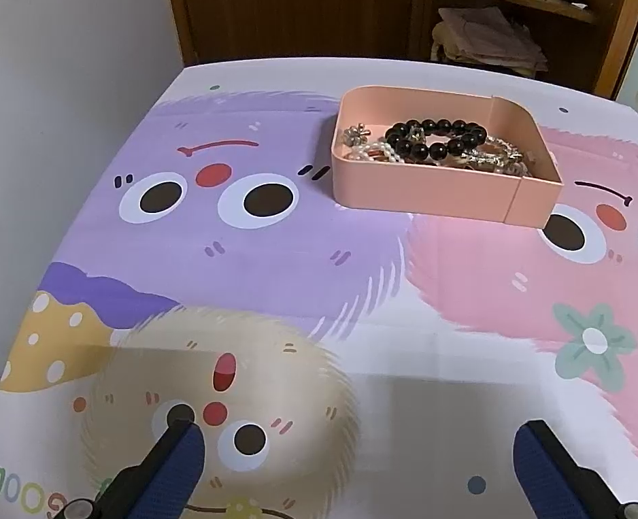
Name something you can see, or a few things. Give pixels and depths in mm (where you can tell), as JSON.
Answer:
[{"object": "black bead bracelet", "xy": [433, 136]}, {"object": "pink tray", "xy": [439, 193], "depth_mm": 299}]

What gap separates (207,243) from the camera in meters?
0.31

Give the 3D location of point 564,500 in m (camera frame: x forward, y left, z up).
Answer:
(0.068, -0.053, -0.051)

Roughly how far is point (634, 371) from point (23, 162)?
1054 millimetres

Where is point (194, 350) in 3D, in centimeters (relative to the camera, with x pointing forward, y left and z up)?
(25.2, 7.9, -5.6)

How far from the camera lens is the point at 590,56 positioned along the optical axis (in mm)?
736

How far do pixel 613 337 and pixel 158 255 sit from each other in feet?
1.12

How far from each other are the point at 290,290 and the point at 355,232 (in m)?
0.07

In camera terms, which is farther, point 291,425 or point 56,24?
point 56,24

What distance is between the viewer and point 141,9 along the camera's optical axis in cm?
109.2

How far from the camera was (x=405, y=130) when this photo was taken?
0.37 m

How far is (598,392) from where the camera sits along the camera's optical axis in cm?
21.4

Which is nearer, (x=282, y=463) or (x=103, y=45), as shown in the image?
(x=282, y=463)

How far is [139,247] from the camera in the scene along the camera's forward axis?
31.3cm

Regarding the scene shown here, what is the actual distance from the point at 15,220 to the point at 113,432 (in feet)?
2.51

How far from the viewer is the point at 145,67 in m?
1.20

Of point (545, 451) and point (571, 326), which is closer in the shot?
point (545, 451)

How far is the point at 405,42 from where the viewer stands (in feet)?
4.45
